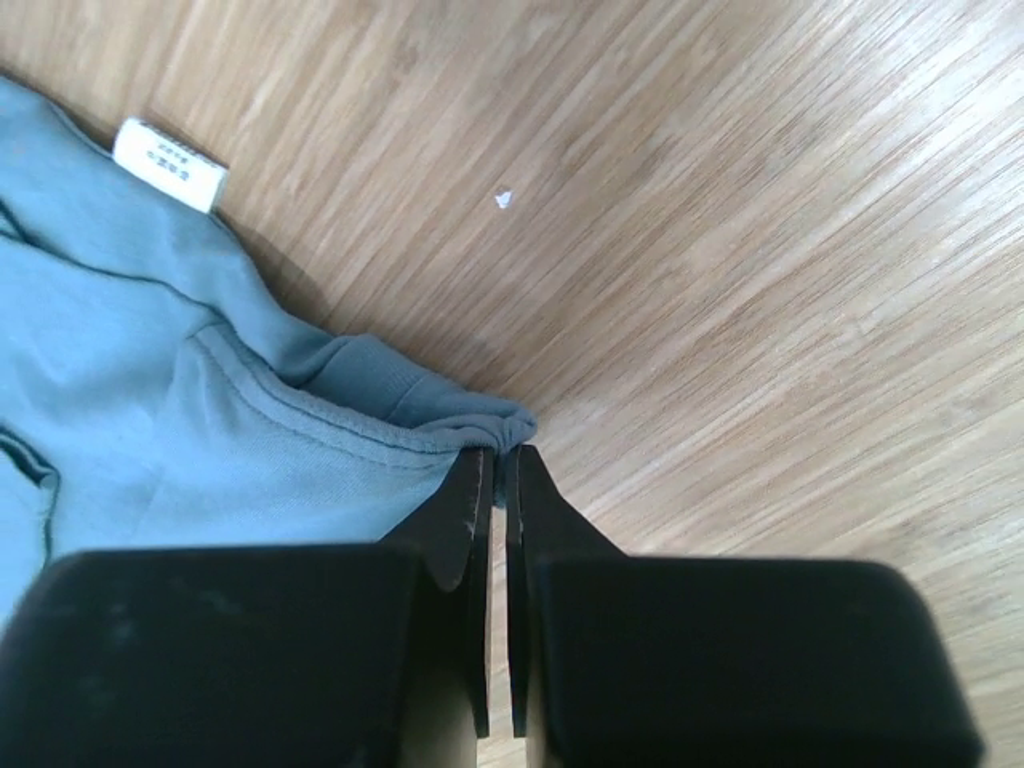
**Question:** please estimate depth for the gathered hem
A rough figure will do.
**Answer:** Close to 16 cm.

**Question:** Report the depth value at the white label. A rough figure will do.
**Answer:** It's roughly 15 cm from the lens.

**Question:** What's the end-to-end length of the white label? A rough figure will do.
**Answer:** That's around 3 cm.

**Question:** what's the real distance the white label at x=168, y=160 to the gathered hem at x=466, y=420
A rough figure will do.
**Answer:** Somewhere around 10 cm.

